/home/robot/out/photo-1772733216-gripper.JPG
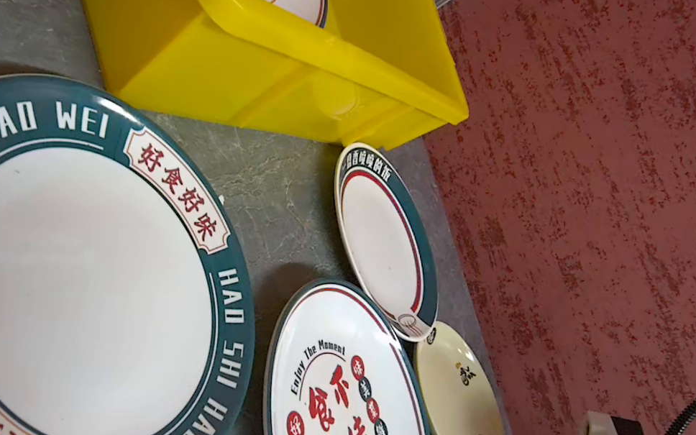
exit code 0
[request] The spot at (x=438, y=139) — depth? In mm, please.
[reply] 811 mm
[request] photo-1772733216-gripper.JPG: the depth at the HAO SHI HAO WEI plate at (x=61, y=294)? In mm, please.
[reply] 188 mm
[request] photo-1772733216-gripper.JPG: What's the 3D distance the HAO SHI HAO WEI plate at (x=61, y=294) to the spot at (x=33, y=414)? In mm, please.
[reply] 50 mm
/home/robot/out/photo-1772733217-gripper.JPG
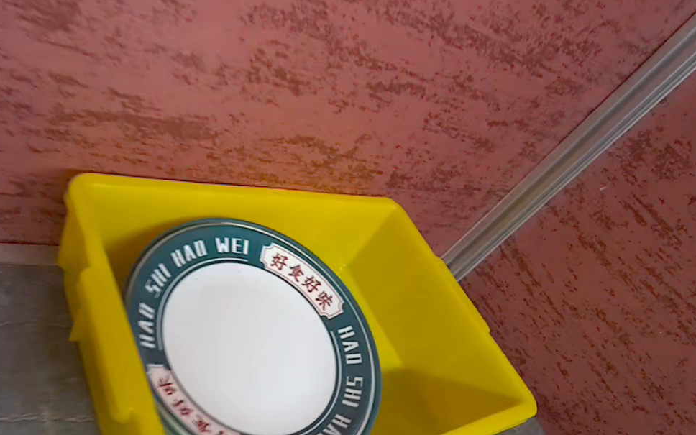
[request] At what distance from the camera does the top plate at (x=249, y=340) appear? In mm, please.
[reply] 346 mm
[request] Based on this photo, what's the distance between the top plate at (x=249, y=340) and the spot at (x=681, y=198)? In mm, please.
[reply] 545 mm
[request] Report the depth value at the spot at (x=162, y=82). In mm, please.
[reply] 346 mm
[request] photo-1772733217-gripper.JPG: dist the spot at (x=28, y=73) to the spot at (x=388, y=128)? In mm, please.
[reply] 326 mm
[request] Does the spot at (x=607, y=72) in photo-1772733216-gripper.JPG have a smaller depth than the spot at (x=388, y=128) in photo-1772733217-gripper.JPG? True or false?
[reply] false
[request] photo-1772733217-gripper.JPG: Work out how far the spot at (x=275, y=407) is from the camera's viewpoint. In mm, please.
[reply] 319 mm
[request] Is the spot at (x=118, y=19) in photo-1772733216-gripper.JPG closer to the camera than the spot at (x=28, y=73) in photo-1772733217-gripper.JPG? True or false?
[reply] true
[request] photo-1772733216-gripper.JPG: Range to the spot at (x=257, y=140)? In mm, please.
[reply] 377 mm
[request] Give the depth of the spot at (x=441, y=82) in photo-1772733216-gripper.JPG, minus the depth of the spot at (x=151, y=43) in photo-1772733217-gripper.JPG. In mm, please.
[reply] 196 mm
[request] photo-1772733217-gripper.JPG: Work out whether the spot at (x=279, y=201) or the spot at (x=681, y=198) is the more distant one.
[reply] the spot at (x=681, y=198)
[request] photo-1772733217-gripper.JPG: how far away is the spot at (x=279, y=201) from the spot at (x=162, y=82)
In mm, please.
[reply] 143 mm
